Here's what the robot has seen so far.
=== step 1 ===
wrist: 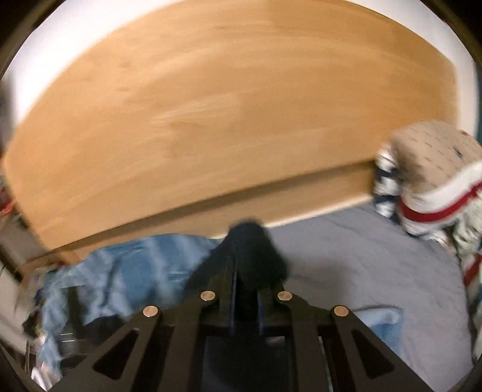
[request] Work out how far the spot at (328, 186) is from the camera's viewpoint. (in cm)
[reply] 39.0 centimetres.
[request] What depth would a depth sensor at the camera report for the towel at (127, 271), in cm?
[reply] 32.9 centimetres.
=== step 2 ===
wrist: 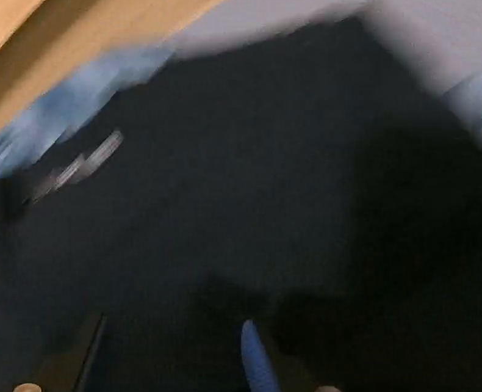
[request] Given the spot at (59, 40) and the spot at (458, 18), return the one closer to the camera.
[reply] The spot at (458, 18).
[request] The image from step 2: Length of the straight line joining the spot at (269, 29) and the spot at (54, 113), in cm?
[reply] 20.8 centimetres.
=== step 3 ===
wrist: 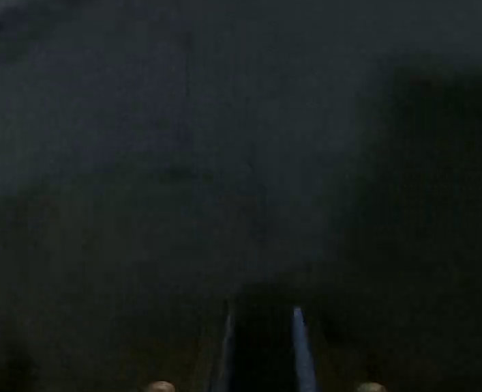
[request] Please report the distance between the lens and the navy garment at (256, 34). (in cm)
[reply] 18.0 centimetres.
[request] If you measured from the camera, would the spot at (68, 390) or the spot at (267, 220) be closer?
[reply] The spot at (267, 220).
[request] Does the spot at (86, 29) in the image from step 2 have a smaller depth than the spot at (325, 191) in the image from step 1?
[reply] Yes.
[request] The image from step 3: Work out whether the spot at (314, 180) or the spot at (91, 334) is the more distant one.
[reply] The spot at (91, 334).
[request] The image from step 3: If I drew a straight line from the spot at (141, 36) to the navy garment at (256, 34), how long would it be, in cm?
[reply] 6.8 centimetres.
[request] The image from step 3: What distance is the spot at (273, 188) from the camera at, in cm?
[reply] 14.8 centimetres.
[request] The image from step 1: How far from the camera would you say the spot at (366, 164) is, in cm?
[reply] 36.6 centimetres.
